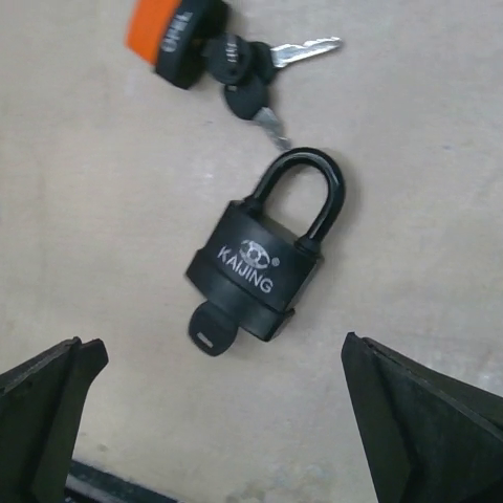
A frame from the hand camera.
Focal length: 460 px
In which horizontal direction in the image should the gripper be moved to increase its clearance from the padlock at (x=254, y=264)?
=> left
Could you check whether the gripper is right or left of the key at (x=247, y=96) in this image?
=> left
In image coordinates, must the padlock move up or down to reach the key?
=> up
